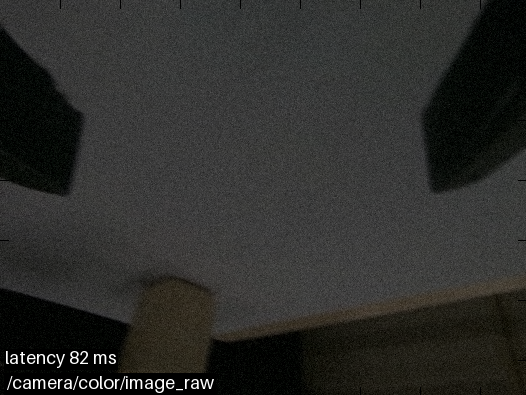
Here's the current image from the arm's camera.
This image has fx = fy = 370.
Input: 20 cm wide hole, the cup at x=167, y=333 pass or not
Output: yes
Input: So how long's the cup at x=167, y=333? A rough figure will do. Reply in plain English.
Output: That's around 14 cm.
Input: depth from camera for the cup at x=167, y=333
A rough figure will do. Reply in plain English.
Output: I'd estimate 41 cm.
